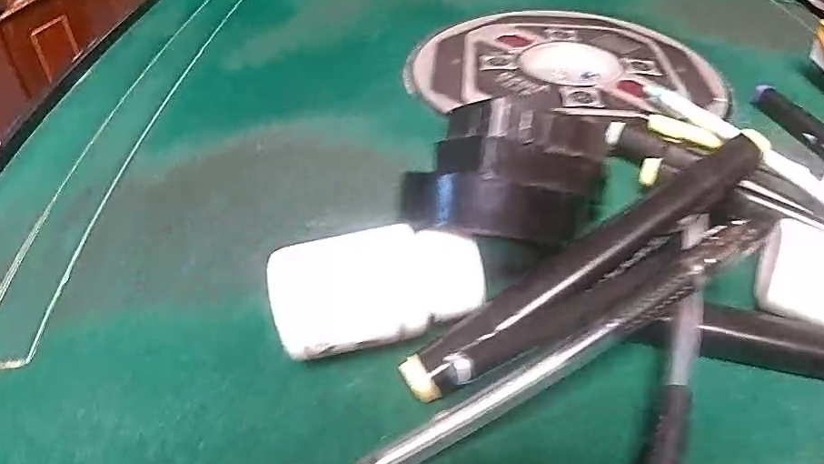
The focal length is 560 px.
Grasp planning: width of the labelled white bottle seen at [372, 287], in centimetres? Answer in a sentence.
Side to side, the width of the labelled white bottle seen at [372, 287] is about 3 cm.
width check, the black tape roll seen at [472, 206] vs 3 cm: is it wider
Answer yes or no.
no
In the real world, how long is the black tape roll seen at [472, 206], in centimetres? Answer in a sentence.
The physical length of the black tape roll seen at [472, 206] comes to roughly 6 cm.
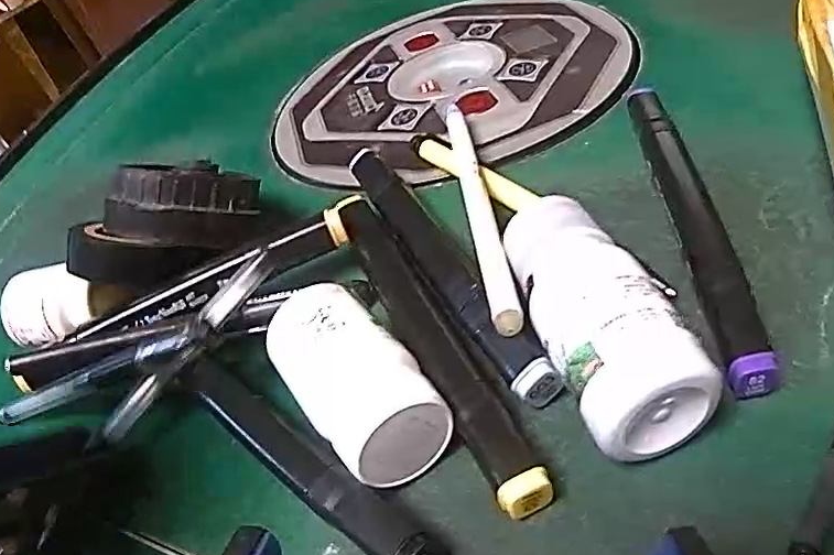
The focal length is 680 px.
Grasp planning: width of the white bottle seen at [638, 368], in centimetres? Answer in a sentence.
Side to side, the width of the white bottle seen at [638, 368] is about 3 cm.
